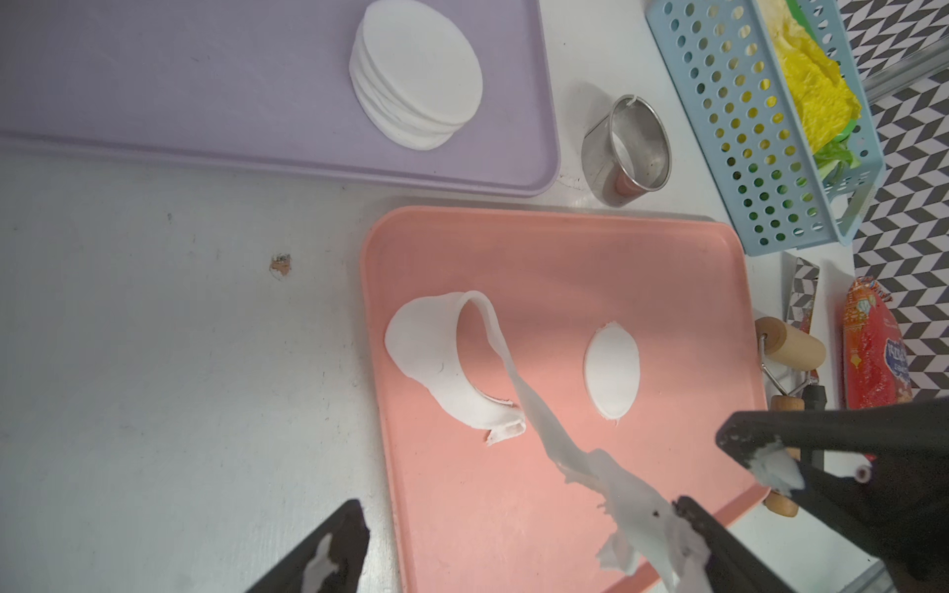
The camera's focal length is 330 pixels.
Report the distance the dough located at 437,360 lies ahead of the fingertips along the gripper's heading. About 11.1 centimetres
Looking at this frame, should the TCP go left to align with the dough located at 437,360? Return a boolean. True
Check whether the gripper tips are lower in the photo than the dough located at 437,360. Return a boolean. True
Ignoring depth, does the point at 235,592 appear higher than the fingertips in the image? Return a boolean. False
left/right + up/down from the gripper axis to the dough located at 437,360 Left: 3.6 centimetres and down: 3.3 centimetres
